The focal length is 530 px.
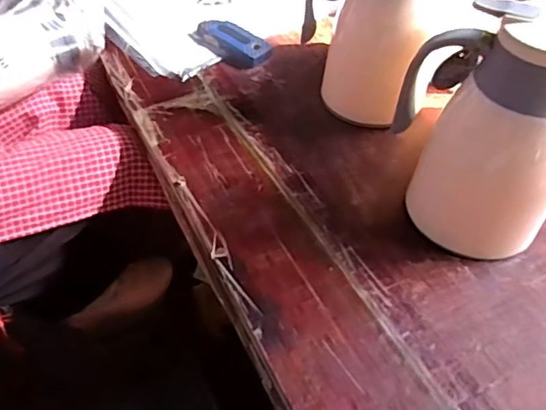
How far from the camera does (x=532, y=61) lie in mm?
488

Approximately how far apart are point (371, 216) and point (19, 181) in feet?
1.493

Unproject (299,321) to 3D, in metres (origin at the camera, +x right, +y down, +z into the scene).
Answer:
(0.022, 0.117, 0.554)

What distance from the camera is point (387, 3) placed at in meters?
0.651

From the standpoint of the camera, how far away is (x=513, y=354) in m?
0.550

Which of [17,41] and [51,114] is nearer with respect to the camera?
[17,41]

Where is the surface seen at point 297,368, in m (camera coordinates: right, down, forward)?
(0.018, 0.154, 0.523)

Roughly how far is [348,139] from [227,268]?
0.263 metres

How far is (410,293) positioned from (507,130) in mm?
185

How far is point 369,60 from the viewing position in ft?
2.249

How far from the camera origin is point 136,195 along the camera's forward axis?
77.2 cm

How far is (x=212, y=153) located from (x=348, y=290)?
0.251 meters

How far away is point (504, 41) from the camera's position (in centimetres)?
49.4

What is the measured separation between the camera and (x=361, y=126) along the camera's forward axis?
29.25 inches

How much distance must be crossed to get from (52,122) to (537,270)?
0.697 meters

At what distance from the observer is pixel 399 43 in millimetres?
664

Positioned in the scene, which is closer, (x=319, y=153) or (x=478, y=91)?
(x=478, y=91)

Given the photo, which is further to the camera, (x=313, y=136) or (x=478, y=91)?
(x=313, y=136)

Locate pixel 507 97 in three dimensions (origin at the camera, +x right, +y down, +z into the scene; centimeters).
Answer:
(20.8, -9.9, 51.7)

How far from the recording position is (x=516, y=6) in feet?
1.559

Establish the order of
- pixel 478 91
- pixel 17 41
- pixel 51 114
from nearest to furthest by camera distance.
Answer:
pixel 478 91 → pixel 17 41 → pixel 51 114

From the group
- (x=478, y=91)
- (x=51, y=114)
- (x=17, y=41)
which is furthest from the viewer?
(x=51, y=114)

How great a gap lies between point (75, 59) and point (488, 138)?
607mm
